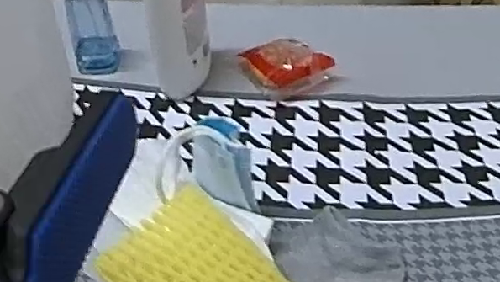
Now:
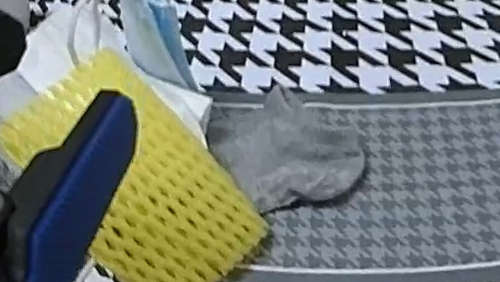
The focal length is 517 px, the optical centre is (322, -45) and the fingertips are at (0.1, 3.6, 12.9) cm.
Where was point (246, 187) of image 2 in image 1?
out of view
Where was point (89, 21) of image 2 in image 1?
[172, 160]
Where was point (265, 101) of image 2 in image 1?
[314, 218]
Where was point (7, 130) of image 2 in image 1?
[106, 260]
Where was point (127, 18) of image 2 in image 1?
[200, 154]
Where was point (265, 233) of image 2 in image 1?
out of view
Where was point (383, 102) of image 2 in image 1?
[415, 217]
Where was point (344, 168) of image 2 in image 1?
[388, 279]
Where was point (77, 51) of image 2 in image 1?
[164, 188]
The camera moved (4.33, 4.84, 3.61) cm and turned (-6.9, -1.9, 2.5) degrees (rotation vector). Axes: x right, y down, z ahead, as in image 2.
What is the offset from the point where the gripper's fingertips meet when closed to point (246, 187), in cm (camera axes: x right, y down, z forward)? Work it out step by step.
Same point in image 1: out of view, so can't triangulate
Depth ≈ 23.2 cm
Right of the camera ≈ -3.7 cm
Down from the camera ≈ 11.3 cm
From the fingertips = (right, down, depth) - fingertips = (-3.7, 11.3, 23.2) - (0.1, 3.6, 12.9) = (-3.8, 7.7, 10.3) cm
Would the fingertips close on that exact spot? no
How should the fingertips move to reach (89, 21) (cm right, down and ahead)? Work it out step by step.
Same point in image 1: (172, 160)
Lens distortion: large, but it mostly cancels out here
With the camera's turn undone = (172, 160) rotated by (6.9, 1.9, -2.5) degrees = (203, 95)
Parallax in x = 203 - 89 = 114 px
Pixels from centre = 203 - 322 = -119 px
Depth = (focal length × move right - pixels from centre × move ahead) / parallax = (517 × 4.33 - (-119) × 3.61) / 114 = (2238.61 - (-429.59)) / 114 = 2668.2 / 114 = 23.4 cm
Right of the camera ≈ -11.4 cm
Down from the camera ≈ 3.2 cm
From the fingertips = (right, down, depth) - fingertips = (-11.4, 3.2, 23.4) - (0.1, 3.6, 12.9) = (-11.5, -0.4, 10.5) cm
Would the fingertips close on that exact spot? no
